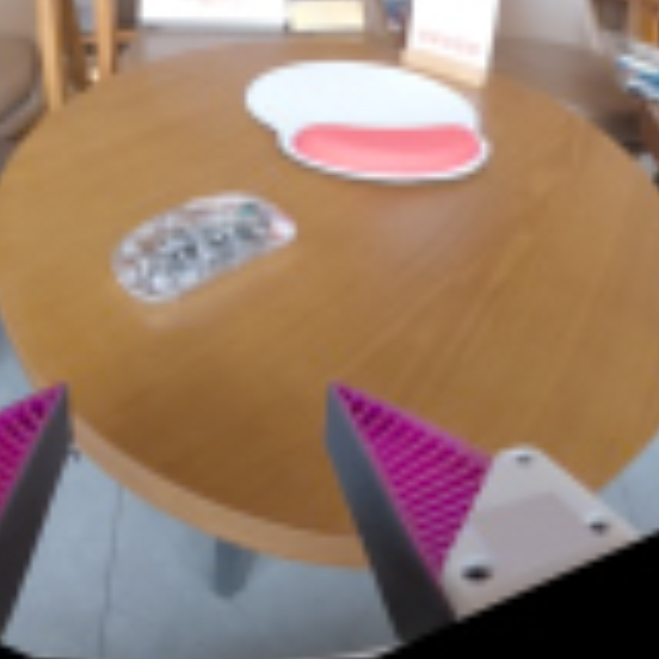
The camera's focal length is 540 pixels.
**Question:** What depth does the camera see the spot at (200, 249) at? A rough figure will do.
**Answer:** ~0.31m

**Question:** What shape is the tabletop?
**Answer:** Round

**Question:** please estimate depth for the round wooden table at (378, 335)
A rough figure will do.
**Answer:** ~0.30m

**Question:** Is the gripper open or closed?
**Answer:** The gripper is open.

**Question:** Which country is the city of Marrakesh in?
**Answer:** Morocco

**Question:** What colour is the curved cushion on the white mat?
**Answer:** Pink

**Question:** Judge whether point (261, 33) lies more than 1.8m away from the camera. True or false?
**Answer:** False

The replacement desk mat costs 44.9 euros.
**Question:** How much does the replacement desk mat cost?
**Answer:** The replacement desk mat costs 44.9 euros.

